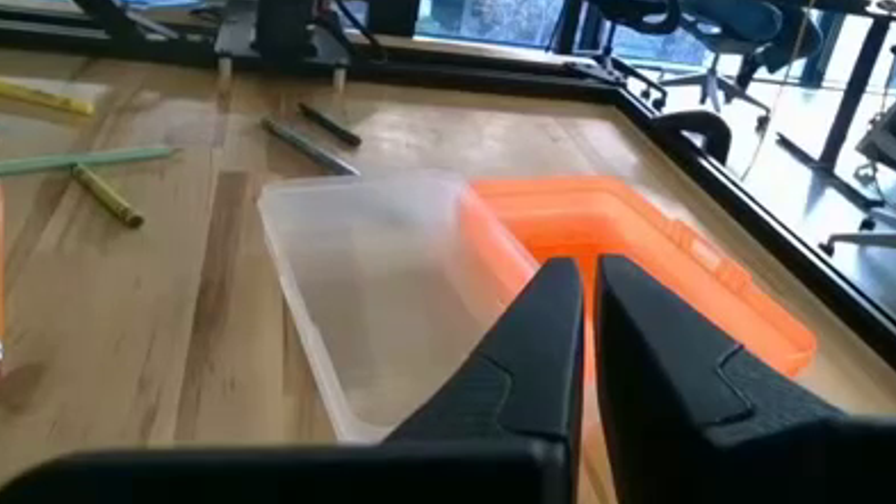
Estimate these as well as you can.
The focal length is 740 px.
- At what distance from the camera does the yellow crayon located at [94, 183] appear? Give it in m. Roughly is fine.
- 0.45 m
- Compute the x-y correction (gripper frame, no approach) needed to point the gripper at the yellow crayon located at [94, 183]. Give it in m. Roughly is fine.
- left: 0.27 m, down: 0.12 m
